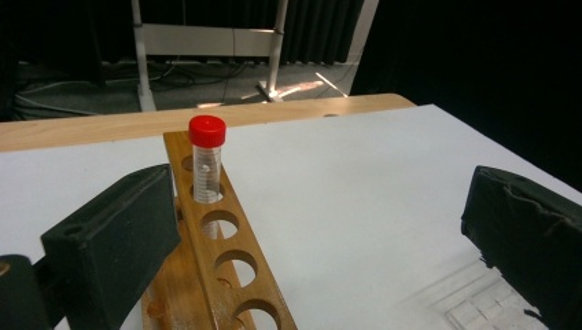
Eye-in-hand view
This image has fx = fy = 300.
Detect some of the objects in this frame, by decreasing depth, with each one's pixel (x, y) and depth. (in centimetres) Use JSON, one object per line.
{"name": "white metal stand", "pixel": [151, 39], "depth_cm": 149.4}
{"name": "black curtain", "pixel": [61, 35], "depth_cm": 137.0}
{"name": "black curtain", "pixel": [511, 72], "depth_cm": 99.7}
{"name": "tube with red cap", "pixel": [206, 134], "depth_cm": 16.5}

